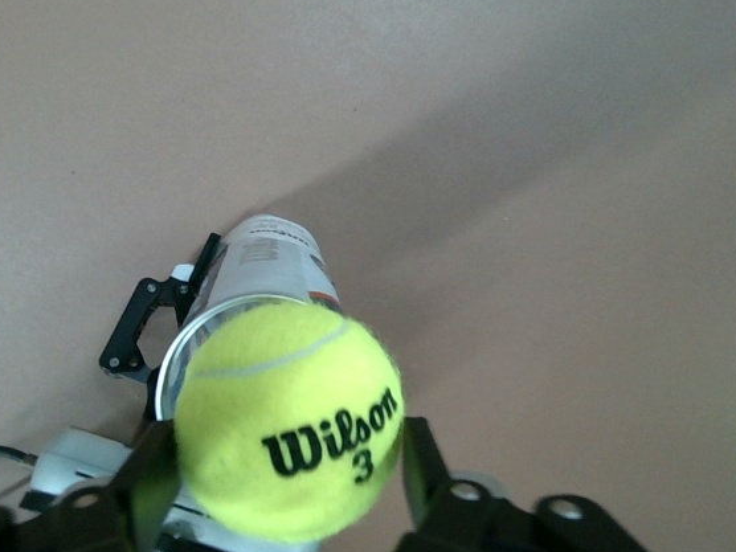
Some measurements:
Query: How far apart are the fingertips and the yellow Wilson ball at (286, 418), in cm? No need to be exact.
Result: 4
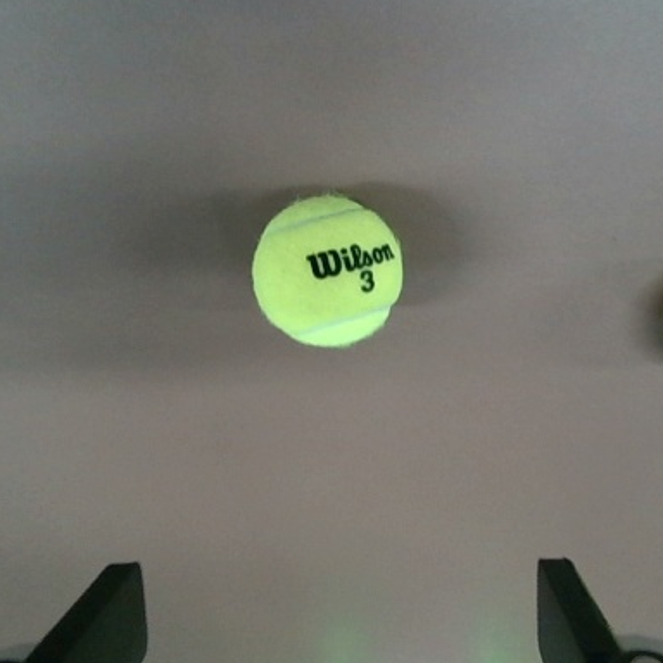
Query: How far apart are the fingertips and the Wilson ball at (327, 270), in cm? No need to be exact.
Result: 14
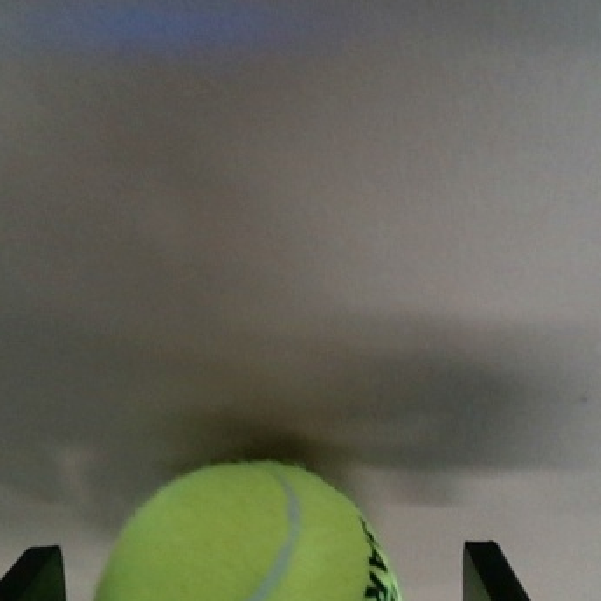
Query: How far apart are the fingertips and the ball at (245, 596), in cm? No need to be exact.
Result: 4
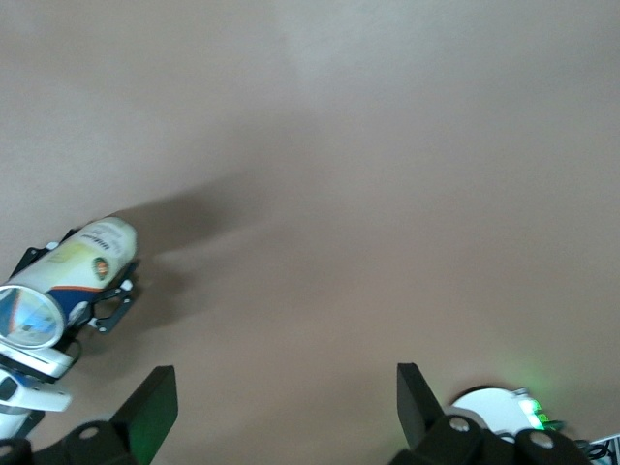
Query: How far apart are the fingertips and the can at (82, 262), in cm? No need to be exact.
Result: 36
